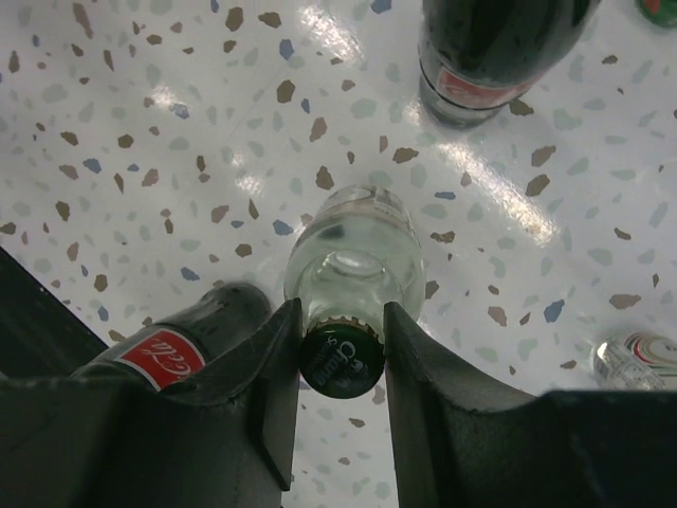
Q1. depth from camera for the spot at (189, 439)
A1. It's roughly 1.9 inches from the lens.

Q2. Depth check: is the spot at (461, 212) in front of the spot at (655, 358) from the camera's point of view? True or false?
A2. False

Q3. I want to know how far the spot at (286, 83) is from the camera.
A3. Maybe 13.4 inches.

Q4. Estimate the distance from the camera to the spot at (153, 70).
A4. 14.0 inches from the camera.

Q5. Please compute the straight-line distance between the spot at (655, 358) and the spot at (153, 70).
A5. My estimate is 17.5 inches.

Q6. Find the distance between the spot at (53, 47) and the camera.
A6. 14.4 inches, roughly.

Q7. Checking: how far is the spot at (79, 21) from my camera right now?
A7. Maybe 14.1 inches.

